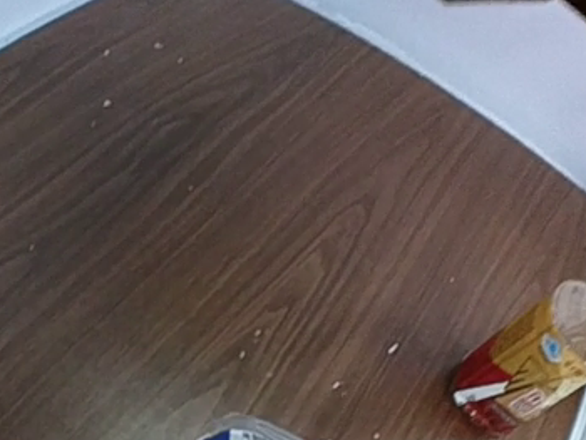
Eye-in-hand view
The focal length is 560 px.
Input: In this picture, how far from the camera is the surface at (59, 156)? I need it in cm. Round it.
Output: 48 centimetres, roughly.
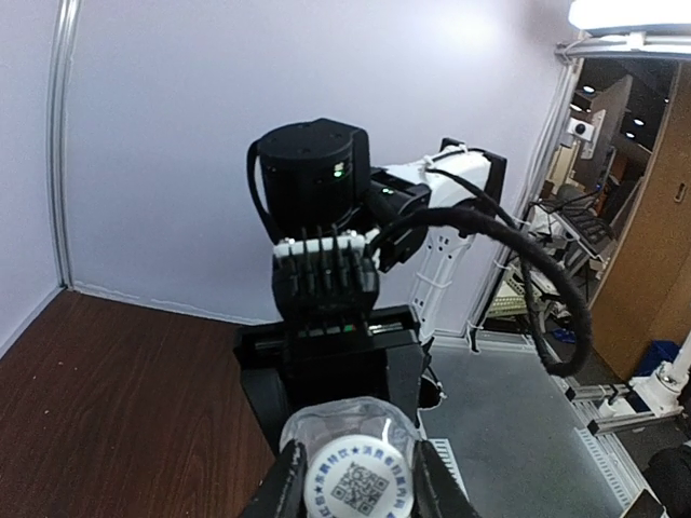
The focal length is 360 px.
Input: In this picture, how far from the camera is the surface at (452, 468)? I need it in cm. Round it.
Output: 52 centimetres, roughly.
